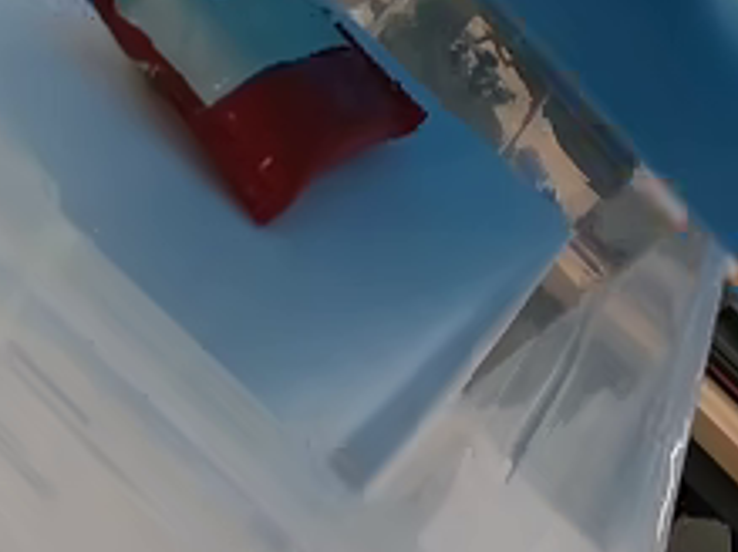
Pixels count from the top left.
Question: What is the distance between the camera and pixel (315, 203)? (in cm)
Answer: 31.2 cm

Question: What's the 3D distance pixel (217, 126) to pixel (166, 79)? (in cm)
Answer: 2.0 cm

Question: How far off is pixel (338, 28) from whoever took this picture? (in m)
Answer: 0.358 m

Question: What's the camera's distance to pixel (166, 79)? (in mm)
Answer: 289 mm

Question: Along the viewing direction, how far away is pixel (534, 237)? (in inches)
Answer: 15.6 in

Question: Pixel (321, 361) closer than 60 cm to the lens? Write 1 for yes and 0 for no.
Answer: 1

